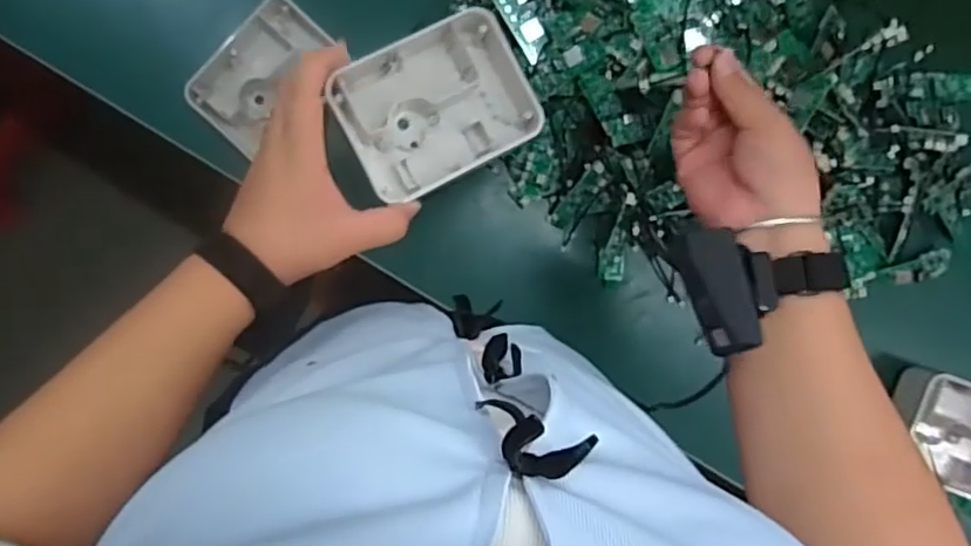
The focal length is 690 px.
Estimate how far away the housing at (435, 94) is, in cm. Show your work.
Endpoints: (350, 145), (518, 61)
True size: about 13.0 cm
Size in the image = sqrt((518 - 350)^2 + (145 - 61)^2) = 188 px
Depth = focal length * true size / size in the image = 690 * 13.0 / 188 = 47.7 cm
